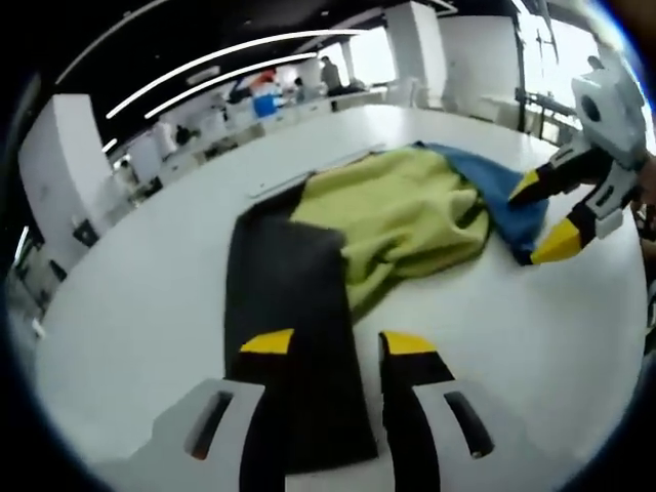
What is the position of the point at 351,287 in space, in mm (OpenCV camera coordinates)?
(11, 32, 151)

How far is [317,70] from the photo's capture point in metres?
4.495

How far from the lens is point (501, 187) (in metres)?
0.183

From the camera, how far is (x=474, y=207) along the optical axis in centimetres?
18.7

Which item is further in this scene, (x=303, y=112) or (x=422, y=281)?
(x=303, y=112)

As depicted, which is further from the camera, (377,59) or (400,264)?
(377,59)

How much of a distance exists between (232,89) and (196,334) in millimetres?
6614

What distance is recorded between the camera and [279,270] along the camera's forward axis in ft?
0.528

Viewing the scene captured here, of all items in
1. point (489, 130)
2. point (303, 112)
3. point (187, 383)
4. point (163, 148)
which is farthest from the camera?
point (163, 148)

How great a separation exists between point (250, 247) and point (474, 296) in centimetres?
20.0

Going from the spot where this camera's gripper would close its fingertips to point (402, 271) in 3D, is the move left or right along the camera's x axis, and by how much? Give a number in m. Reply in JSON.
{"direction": "right", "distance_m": 0.053}

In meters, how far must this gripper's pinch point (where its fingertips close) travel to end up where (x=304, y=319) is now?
0.017

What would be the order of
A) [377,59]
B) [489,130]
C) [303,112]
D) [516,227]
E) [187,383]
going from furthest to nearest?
[377,59] > [303,112] > [489,130] > [516,227] > [187,383]

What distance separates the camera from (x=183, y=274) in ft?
0.740

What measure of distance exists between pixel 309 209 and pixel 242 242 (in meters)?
0.090

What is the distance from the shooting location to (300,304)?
0.133 metres

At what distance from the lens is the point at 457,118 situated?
0.567m

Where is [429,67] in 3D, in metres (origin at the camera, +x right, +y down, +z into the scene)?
(1.701, -3.157, 2.716)

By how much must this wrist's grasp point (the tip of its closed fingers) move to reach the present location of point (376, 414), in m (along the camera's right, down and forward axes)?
(0.026, 0.047, -0.031)

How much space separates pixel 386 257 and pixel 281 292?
0.079 meters

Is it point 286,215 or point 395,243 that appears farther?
point 286,215

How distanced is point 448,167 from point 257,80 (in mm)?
6499

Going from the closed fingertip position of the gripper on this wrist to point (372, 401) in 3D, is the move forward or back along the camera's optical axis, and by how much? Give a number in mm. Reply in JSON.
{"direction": "back", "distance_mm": 24}

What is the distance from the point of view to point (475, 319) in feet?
0.400

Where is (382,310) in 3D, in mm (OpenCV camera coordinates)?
(33, 49, 147)

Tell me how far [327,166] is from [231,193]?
7.66 inches

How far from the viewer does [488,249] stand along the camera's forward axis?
0.533 feet
